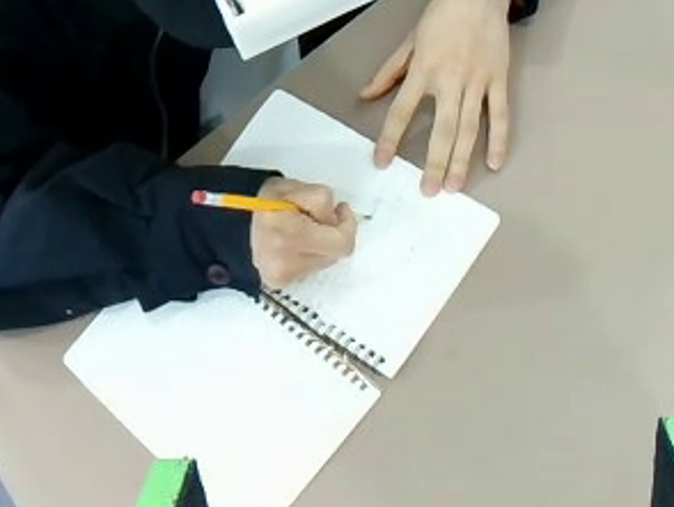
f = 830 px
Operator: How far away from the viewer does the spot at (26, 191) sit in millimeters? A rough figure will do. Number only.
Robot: 575
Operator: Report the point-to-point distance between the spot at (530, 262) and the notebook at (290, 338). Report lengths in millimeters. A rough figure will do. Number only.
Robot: 178
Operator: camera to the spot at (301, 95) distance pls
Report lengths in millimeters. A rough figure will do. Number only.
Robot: 648
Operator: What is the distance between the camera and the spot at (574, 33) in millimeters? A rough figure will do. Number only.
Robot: 617
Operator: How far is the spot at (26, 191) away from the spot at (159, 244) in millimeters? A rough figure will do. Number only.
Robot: 110
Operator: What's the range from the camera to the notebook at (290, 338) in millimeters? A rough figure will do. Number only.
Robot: 587
